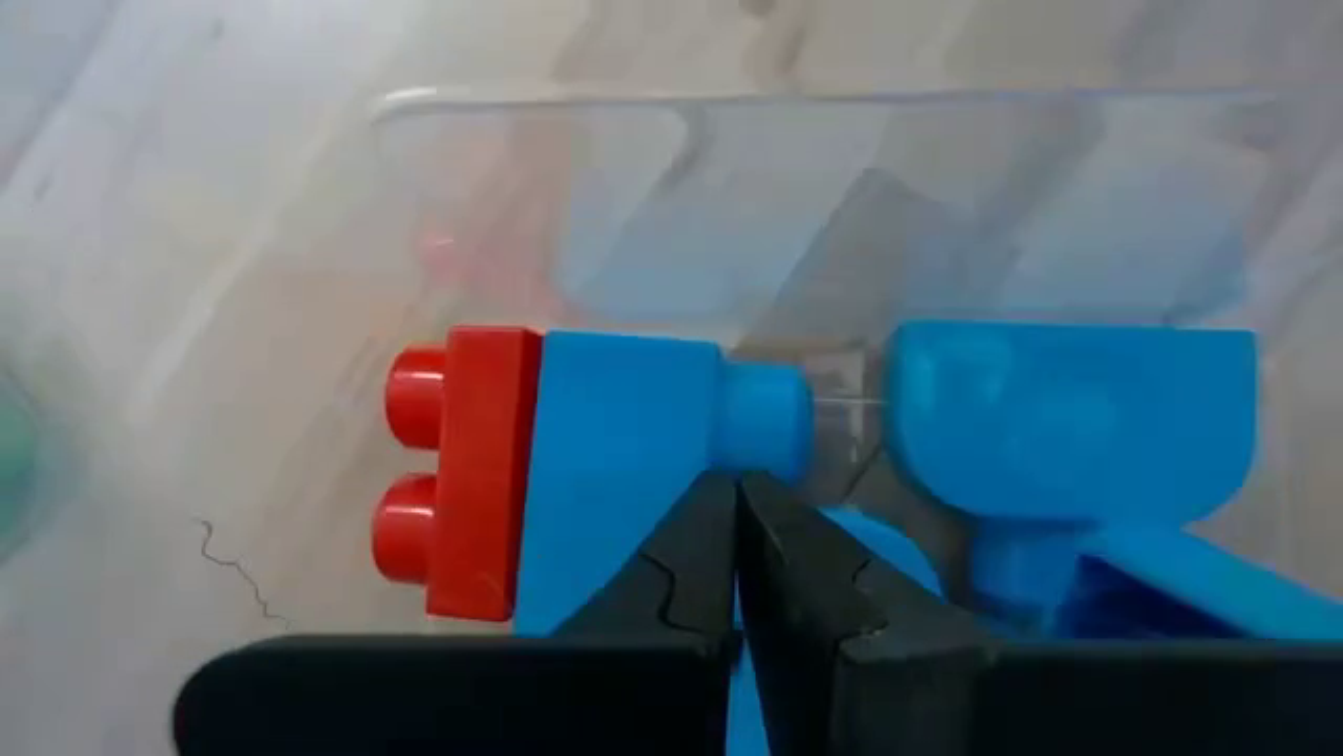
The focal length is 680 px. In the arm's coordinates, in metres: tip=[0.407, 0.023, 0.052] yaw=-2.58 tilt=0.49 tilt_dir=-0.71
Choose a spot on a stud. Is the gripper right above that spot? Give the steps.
Stud: pixel (766, 410)
Where the gripper would land: (757, 489)
Error right in the picture ~ 0.004 m
Error up in the picture ~ 0.016 m
Picture right, in the arm's axes = (cos(yaw), sin(yaw)) = (cos(-2.58), sin(-2.58)) = (-0.846, -0.533)
Picture up, in the arm's axes = (-sin(yaw), cos(yaw)) = (0.533, -0.846)
Move = error right * picture right + error up * picture up = 0.004 * (-0.846, -0.533) + 0.016 * (0.533, -0.846) = (0.005, -0.016) m
New position = tip + move = (0.407, 0.023) + (0.005, -0.016) = (0.412, 0.007) m
Length of the move = sqrt(0.005**2 + (-0.016)**2) = 0.017 m
Lined up (within 0.02 m)? 0.017 < 0.02, so yes
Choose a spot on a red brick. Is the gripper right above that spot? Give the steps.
Red brick: pixel (471, 494)
Where the gripper would land: (757, 489)
Error right in the picture ~ -0.055 m
Error up in the picture ~ 0.000 m
Picture right, in the arm's axes = (cos(yaw), sin(yaw)) = (cos(-2.58), sin(-2.58)) = (-0.846, -0.533)
Picture up, in the arm's axes = (-sin(yaw), cos(yaw)) = (0.533, -0.846)
Move = error right * picture right + error up * picture up = -0.055 * (-0.846, -0.533) + 0.000 * (0.533, -0.846) = (0.047, 0.029) m
New position = tip + move = (0.407, 0.023) + (0.047, 0.029) = (0.454, 0.052) m
Length of the move = sqrt(0.047**2 + 0.029**2) = 0.055 m
Lined up (within 0.02 m)? 0.055 >= 0.02, so no
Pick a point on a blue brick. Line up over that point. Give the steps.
Blue brick: pixel (622, 471)
Where the gripper would land: (757, 489)
Error right in the picture ~ -0.023 m
Error up in the picture ~ 0.004 m
Picture right, in the arm's axes = (cos(yaw), sin(yaw)) = (cos(-2.58), sin(-2.58)) = (-0.846, -0.533)
Picture up, in the arm's axes = (-sin(yaw), cos(yaw)) = (0.533, -0.846)
Move = error right * picture right + error up * picture up = -0.023 * (-0.846, -0.533) + 0.004 * (0.533, -0.846) = (0.022, 0.009) m
New position = tip + move = (0.407, 0.023) + (0.022, 0.009) = (0.429, 0.032) m
Length of the move = sqrt(0.022**2 + 0.009**2) = 0.024 m
Already lined up (within 0.02 m)? 0.024 >= 0.02, so no
